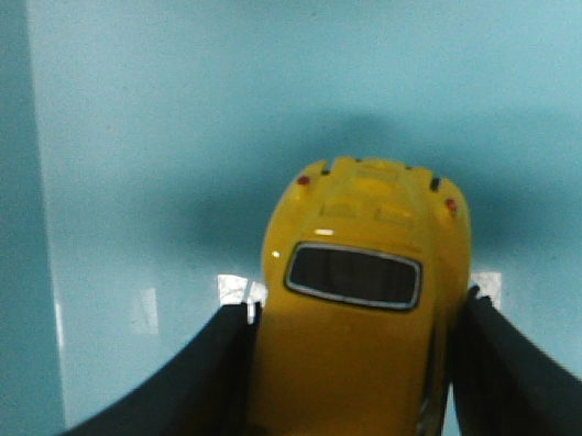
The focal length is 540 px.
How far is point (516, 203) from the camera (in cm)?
17.5
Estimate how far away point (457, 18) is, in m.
0.17
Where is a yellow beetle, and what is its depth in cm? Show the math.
Pixel: (365, 253)
Edge pixels: (260, 325), (445, 342)
Size in pixels = sqrt((445 - 260)^2 + (342 - 325)^2) = 186 px
Actual size ≈ 3.9 cm
Depth = focal length * actual size / size in pixels = 540 * 3.9 / 186 = 11.3 cm
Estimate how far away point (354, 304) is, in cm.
10.3
